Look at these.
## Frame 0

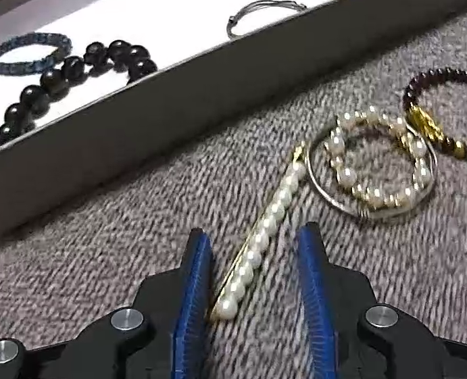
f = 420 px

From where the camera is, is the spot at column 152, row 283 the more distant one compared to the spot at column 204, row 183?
no
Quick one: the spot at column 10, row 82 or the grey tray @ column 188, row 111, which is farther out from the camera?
spot at column 10, row 82
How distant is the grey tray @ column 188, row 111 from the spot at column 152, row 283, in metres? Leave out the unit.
0.073
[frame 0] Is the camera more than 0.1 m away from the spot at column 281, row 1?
yes
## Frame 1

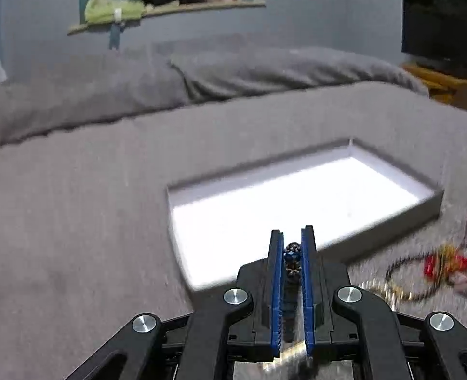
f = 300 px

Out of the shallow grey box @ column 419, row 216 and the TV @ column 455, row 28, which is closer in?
shallow grey box
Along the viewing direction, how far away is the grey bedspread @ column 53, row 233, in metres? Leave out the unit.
0.375
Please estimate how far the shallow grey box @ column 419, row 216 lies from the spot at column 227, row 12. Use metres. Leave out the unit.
2.341
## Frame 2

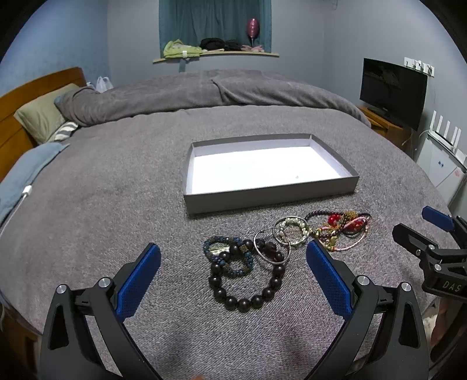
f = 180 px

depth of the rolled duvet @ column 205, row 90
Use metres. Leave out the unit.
0.750
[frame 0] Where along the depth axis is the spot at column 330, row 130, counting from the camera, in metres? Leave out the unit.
0.148
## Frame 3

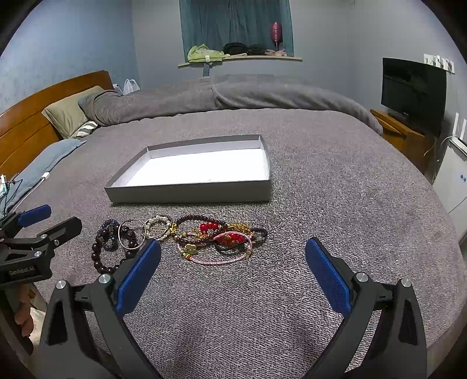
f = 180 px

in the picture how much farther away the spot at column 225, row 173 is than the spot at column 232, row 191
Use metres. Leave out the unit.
0.081
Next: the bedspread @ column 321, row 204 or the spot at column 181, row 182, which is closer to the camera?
bedspread @ column 321, row 204
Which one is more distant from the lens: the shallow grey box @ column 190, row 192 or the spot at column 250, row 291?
shallow grey box @ column 190, row 192
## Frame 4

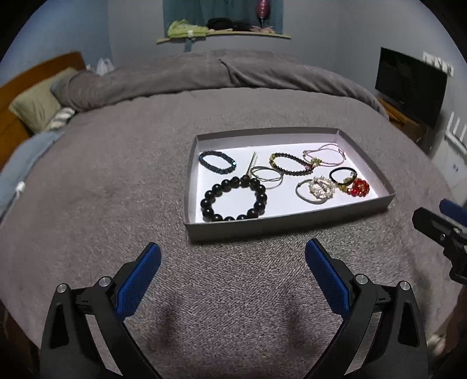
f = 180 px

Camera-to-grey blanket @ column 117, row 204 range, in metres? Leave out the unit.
0.240
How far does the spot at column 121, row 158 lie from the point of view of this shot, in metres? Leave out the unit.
0.330
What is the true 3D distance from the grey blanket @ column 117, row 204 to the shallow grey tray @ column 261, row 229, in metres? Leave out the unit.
0.221
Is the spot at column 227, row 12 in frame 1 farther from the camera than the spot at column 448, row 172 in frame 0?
yes
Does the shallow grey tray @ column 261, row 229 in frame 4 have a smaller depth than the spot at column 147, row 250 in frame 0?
no
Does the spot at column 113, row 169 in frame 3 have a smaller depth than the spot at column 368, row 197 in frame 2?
no
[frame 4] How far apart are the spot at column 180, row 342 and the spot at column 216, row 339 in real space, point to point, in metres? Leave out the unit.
0.036
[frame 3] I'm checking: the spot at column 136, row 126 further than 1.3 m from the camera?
no
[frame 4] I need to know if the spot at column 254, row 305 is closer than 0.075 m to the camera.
no
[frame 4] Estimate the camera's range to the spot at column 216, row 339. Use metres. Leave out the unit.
0.124
